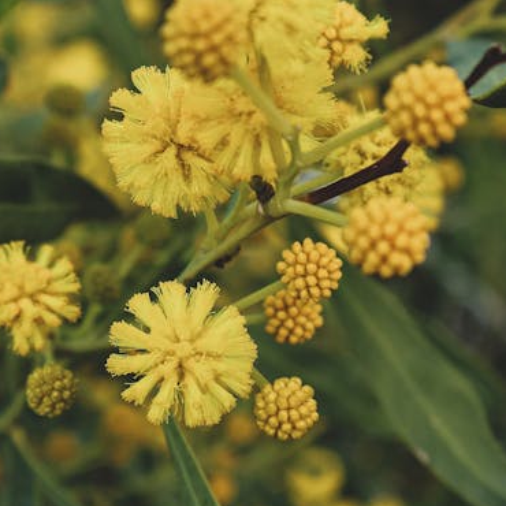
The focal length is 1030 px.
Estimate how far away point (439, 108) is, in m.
0.075
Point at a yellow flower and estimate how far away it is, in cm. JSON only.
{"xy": [248, 0], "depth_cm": 8.0}
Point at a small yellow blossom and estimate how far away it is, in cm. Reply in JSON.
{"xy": [183, 353], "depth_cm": 9.0}
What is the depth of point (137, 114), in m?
0.090
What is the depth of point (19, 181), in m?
0.104
